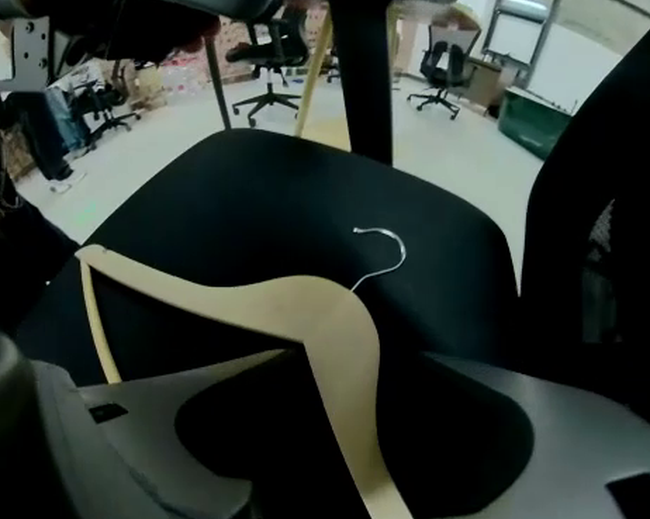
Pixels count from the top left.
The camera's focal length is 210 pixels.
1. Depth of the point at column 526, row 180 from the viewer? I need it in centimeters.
approx. 162.4 centimeters
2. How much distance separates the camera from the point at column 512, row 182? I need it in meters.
approx. 1.584 meters
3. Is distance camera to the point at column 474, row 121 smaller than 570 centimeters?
yes
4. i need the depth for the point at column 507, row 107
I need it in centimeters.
approx. 209.3 centimeters
